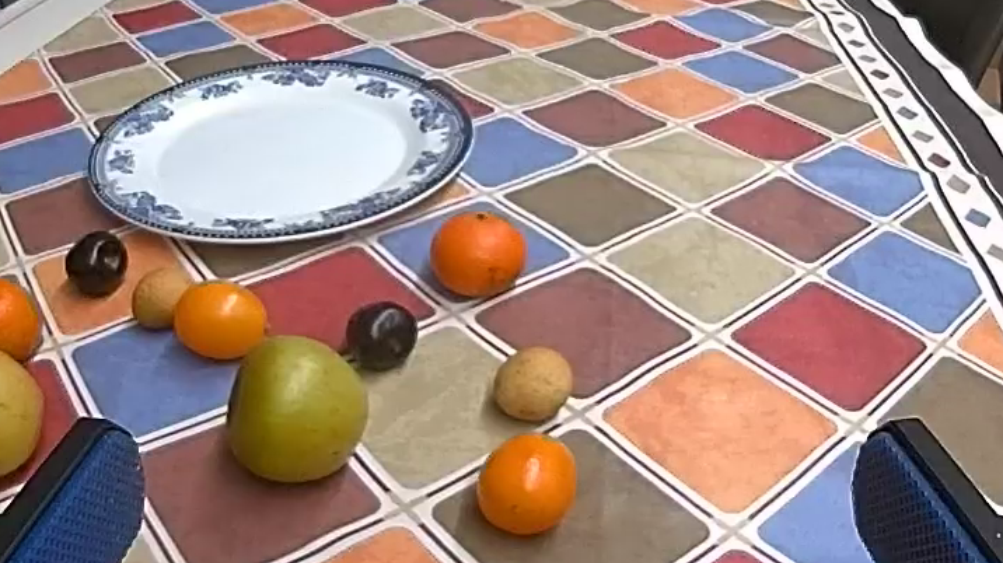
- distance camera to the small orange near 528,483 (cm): 25.2
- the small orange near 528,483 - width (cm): 3.0
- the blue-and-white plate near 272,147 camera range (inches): 19.1
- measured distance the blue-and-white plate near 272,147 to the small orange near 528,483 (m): 0.292
